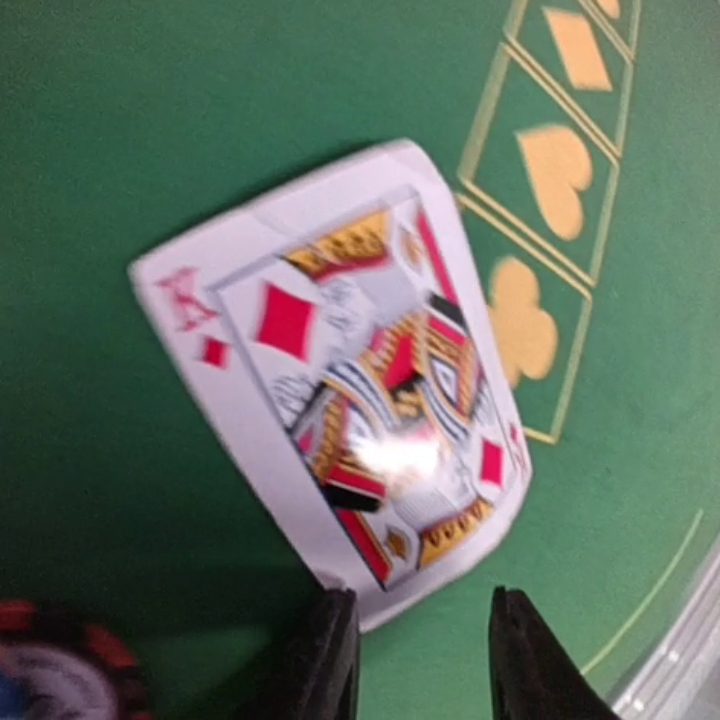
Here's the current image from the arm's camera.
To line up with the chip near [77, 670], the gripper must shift left.
